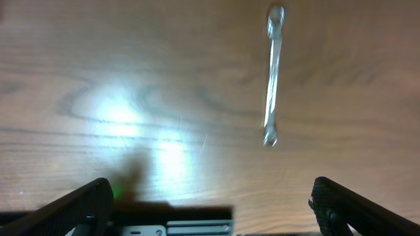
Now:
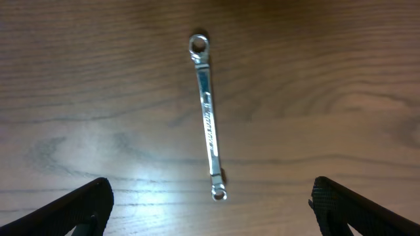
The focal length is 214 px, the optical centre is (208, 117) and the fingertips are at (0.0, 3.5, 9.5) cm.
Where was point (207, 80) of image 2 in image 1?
[278, 46]
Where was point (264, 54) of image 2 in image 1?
[328, 27]
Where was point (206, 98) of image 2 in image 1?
[275, 62]
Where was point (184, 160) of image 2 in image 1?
[243, 112]
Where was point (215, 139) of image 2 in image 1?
[275, 96]
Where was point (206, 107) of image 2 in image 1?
[274, 70]
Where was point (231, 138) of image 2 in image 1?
[287, 98]
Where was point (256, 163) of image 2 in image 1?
[302, 120]
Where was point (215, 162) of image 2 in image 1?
[271, 115]
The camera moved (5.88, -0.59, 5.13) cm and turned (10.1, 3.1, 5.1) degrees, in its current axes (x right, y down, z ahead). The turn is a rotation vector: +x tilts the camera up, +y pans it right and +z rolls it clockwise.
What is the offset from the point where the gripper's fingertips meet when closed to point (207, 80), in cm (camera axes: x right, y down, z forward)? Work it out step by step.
Same point in image 1: (278, 46)
Lens distortion: small
Without the rotation = (278, 46) rotated by (-10.1, -3.1, -5.1) degrees = (258, 82)
Parallax in x = 258 - 207 = 51 px
Pixels from centre = 258 - 208 = 50 px
Depth = (focal length * move right - pixels from centre * move ahead) / parallax = (214 * 5.88 - 50 * 5.13) / 51 = (1258.32 - 256.5) / 51 = 1001.82 / 51 = 19.6 cm
Right of the camera = (x - centre x) * depth / focal length = (207 - 208) * 19.6 / 214 = -0.1 cm
Down from the camera = (y - centre y) * depth / focal length = (80 - 117) * 19.6 / 214 = -3.4 cm
From the fingertips = (right, down, depth) - fingertips = (-0.1, -3.4, 19.6) - (0.0, 3.5, 9.5) = (-0.1, -6.9, 10.1) cm
Would closing now pinch that exact spot? no
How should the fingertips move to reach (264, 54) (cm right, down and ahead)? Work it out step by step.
Same point in image 1: (328, 27)
Lens distortion: small
Without the rotation = (328, 27) rotated by (-10.1, -3.1, -5.1) degrees = (301, 62)
Parallax in x = 301 - 264 = 37 px
Pixels from centre = 301 - 208 = 93 px
Depth = (focal length * move right - pixels from centre * move ahead) / parallax = (214 * 5.88 - 93 * 5.13) / 37 = (1258.32 - 477.09) / 37 = 781.23 / 37 = 21.1 cm
Right of the camera ~ 5.7 cm
Down from the camera ~ -6.3 cm
From the fingertips = (right, down, depth) - fingertips = (5.7, -6.3, 21.1) - (0.0, 3.5, 9.5) = (5.7, -9.8, 11.6) cm
Would closing now pinch that exact spot? no
